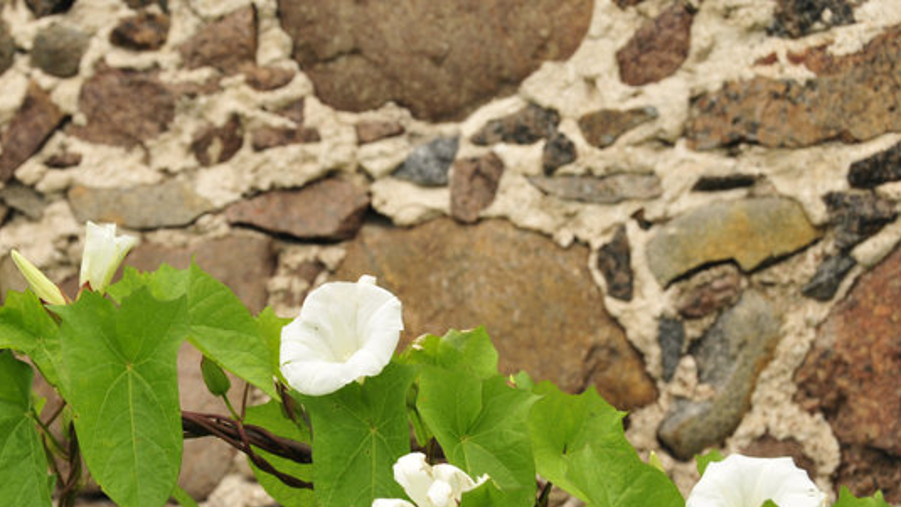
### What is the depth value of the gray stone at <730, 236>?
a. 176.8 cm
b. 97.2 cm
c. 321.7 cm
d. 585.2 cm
b

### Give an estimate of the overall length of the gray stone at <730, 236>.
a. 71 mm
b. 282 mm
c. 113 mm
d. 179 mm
c

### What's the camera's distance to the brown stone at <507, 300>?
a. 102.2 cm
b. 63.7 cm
a

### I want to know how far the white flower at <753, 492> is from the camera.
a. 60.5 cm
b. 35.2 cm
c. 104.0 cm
a

